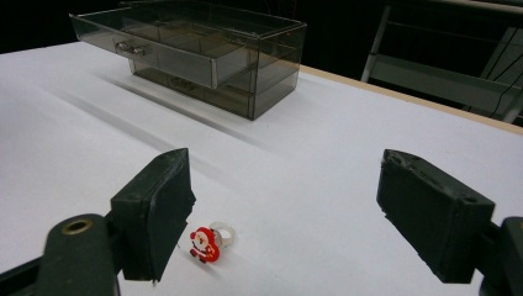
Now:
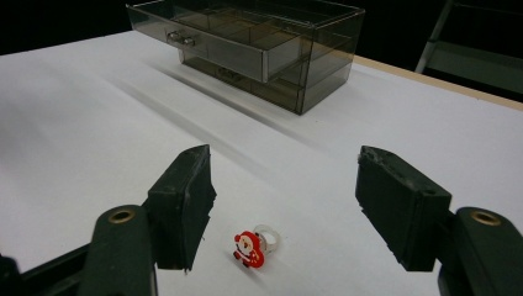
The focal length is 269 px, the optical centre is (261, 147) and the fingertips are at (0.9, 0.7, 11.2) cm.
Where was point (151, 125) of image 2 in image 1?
[101, 135]
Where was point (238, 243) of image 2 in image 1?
[194, 240]
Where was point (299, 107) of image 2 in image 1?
[250, 113]
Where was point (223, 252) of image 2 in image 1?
[180, 251]
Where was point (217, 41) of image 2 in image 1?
[168, 50]
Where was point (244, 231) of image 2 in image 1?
[199, 227]
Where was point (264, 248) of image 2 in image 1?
[219, 243]
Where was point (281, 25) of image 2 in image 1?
[231, 36]
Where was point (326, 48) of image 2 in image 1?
[272, 58]
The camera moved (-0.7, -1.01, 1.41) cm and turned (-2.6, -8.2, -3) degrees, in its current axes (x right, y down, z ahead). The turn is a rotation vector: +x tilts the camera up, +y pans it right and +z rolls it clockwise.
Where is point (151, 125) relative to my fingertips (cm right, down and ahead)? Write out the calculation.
Same point in image 1: (101, 135)
Lens distortion: small
Corrected for the turn = (101, 135) rotated by (2.6, 8.2, 3) degrees = (150, 117)
Parallax in y = 117 − 125 = -8 px, too small to triangulate
Estimated depth ≈ 30.2 cm
Right of the camera = (x − centre x) × depth / focal length = (151 − 261) × 30.2 / 269 = -12.3 cm
Down from the camera = (y − centre y) × depth / focal length = (125 − 147) × 30.2 / 269 = -2.5 cm
From the fingertips = (right, down, depth) − fingertips = (-12.3, -2.5, 30.2) − (0.9, 0.7, 11.2) = (-13.2, -3.2, 19.0) cm
If I closed now, would that point be between the fingertips? no
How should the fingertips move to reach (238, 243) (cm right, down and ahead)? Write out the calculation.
Same point in image 1: (194, 240)
Lens distortion: small
Corrected for the turn = (194, 240) rotated by (2.6, 8.2, 3) degrees = (230, 222)
Parallax in y = 222 − 243 = -21 px
Pixels from centre = 222 − 147 = 75 px
Depth = (focal length × move down − pixels from centre × move ahead) / parallax = (269 × (-1.01) − 75 × 1.41) / (-21) = (-271.69 − 105.75) / (-21) = -377.44 / (-21) = 18.0 cm
Right of the camera = (x − centre x) × depth / focal length = (238 − 261) × 18.0 / 269 = -1.5 cm
Down from the camera = (y − centre y) × depth / focal length = (243 − 147) × 18.0 / 269 = 6.4 cm
From the fingertips = (right, down, depth) − fingertips = (-1.5, 6.4, 18.0) − (0.9, 0.7, 11.2) = (-2.4, 5.7, 6.8) cm
If I closed now, would that point be between the fingertips? no
